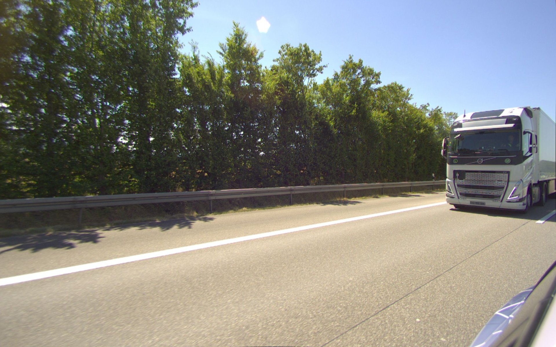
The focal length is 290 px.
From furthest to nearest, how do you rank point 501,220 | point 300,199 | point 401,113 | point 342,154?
1. point 401,113
2. point 342,154
3. point 300,199
4. point 501,220

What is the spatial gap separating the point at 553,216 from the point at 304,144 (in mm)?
10972

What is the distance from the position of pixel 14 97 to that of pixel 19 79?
0.57m

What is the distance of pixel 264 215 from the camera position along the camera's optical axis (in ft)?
30.3

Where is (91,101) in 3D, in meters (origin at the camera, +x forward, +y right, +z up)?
(10.32, -6.56, 2.36)

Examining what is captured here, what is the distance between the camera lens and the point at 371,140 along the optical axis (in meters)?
21.7

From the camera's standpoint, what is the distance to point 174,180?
12113mm

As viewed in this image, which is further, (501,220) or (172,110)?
(172,110)

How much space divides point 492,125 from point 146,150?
42.7 ft

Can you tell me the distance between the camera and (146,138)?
38.2 feet

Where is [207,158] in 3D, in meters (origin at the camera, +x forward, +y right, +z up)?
(12.93, -3.01, 0.51)

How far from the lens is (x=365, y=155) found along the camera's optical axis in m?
21.4

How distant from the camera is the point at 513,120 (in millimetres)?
10055

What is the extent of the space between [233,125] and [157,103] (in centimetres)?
394

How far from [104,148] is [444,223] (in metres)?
11.5

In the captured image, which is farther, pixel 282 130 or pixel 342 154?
pixel 342 154

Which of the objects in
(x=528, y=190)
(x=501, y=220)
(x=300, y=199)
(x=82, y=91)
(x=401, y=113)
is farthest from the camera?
(x=401, y=113)

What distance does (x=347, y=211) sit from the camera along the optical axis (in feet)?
33.8

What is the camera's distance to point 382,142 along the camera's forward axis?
22.6 meters

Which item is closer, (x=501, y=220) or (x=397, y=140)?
(x=501, y=220)

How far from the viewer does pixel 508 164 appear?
10.0 metres

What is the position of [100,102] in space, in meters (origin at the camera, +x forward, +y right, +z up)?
(10.55, -6.38, 2.40)

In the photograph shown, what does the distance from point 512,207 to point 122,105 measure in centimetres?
1483
